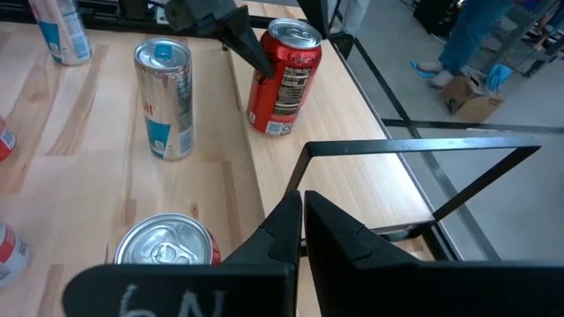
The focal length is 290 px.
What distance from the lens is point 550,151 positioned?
82.63 inches

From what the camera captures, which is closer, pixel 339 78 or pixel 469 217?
pixel 339 78

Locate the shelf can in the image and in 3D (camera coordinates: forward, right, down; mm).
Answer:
(284, 79), at (284, 4, -76)

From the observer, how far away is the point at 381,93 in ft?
6.919

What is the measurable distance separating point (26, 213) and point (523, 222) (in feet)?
6.897

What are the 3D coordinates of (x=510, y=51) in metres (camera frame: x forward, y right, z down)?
(2.718, 2.216, -1.003)

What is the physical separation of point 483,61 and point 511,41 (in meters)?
0.380

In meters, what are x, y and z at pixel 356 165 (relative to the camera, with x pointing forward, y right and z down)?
(0.354, 0.094, 0.012)

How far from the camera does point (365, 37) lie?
2674mm

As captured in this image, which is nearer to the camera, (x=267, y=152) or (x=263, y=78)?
(x=263, y=78)

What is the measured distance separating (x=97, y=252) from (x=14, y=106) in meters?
0.237

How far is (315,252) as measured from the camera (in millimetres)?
86

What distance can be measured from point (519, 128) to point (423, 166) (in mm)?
1161

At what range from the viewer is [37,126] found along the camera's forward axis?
0.344m

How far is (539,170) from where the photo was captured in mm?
1927

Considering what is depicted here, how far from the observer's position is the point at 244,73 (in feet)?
1.401

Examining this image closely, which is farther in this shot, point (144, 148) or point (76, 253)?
point (144, 148)

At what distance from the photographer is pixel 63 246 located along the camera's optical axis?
0.268 metres
